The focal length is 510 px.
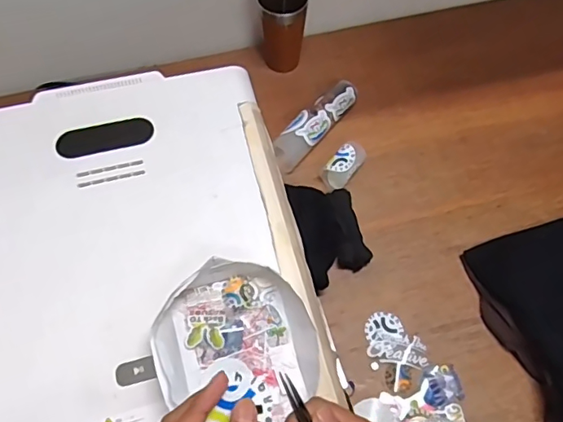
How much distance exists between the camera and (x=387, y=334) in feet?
2.406

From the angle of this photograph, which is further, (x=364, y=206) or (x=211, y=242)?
(x=364, y=206)

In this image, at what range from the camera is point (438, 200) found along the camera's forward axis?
0.833 meters

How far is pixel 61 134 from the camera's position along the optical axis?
0.676 m

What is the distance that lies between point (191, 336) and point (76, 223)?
8.14 inches

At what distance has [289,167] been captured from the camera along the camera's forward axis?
839mm

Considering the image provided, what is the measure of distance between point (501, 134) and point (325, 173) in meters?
0.327

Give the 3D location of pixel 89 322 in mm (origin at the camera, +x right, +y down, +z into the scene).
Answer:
(-215, 125, 579)

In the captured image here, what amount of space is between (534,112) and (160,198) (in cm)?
66.3

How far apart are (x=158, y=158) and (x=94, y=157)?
3.16 inches

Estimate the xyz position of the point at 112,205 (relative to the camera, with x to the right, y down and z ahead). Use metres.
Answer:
(-0.209, -0.007, 0.636)

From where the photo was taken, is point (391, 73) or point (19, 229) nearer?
point (19, 229)

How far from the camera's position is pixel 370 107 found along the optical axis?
906mm

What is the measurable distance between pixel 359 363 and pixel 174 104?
1.459 feet

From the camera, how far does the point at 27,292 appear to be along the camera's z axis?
58.5 centimetres

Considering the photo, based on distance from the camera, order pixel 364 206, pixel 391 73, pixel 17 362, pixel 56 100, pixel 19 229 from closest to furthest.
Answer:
1. pixel 17 362
2. pixel 19 229
3. pixel 56 100
4. pixel 364 206
5. pixel 391 73

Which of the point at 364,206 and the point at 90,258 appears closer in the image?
the point at 90,258

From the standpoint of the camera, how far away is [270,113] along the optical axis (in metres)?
0.929

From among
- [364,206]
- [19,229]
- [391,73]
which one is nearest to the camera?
[19,229]

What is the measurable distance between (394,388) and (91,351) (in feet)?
1.323

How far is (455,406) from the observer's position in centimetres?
68.9

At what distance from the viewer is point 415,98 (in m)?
0.928

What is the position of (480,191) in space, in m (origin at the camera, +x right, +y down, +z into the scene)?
(0.335, -0.032, 0.844)
